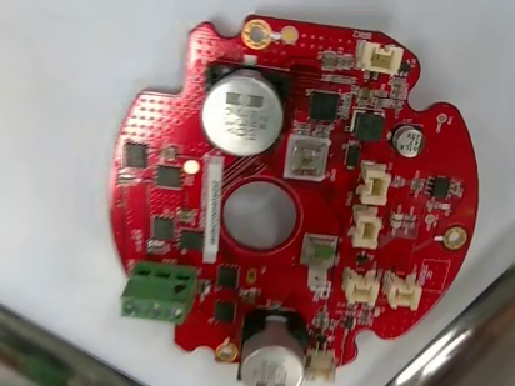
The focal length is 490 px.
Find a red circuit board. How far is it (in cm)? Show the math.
Location: (416, 231)
Endpoints: (112, 171), (477, 207)
Span in the image = √((477 − 112)² + (207 − 171)²) = 367 px
Physical span ≈ 9.0 cm
Depth = focal length × physical span / span in the image = 490 × 9.0 / 367 = 12.0 cm
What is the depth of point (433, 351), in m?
0.155
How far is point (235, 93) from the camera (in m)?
0.094
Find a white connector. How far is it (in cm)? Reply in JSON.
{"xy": [375, 181], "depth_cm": 11.4}
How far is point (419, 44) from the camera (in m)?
0.119
